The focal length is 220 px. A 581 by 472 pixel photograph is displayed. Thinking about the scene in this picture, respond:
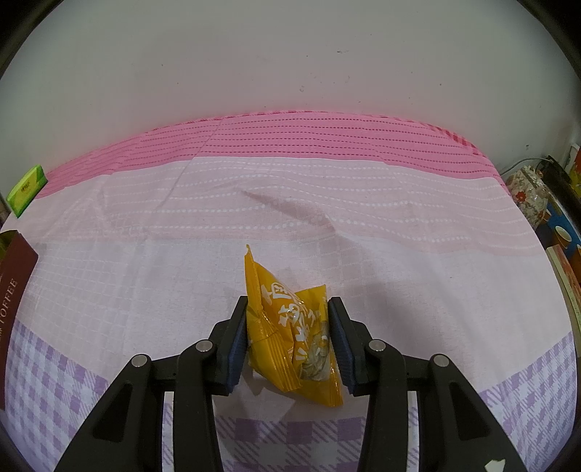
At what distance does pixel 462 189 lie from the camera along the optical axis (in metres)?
0.20

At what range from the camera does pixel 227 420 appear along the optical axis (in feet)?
0.26

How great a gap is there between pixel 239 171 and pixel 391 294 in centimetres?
17.1

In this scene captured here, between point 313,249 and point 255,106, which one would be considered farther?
point 255,106

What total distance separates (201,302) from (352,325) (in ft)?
0.28

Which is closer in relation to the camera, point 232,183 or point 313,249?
point 313,249

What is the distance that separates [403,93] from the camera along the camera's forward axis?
0.27 m

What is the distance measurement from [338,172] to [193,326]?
0.599ft

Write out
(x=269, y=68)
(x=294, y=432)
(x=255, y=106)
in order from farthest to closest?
(x=255, y=106) > (x=269, y=68) > (x=294, y=432)

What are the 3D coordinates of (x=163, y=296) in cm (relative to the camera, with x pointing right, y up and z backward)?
(-8.0, -3.2, -12.1)

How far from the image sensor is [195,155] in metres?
0.23

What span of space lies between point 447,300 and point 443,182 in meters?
0.17

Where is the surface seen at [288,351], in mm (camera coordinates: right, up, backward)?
(-1, -45, -88)

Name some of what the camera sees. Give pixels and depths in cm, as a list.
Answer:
- orange-yellow snack packet (290, 322): 9.2 cm

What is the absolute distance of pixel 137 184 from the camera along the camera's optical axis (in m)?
0.20

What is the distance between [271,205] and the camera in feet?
0.55

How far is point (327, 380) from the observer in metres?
0.09

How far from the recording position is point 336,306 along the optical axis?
0.10 metres
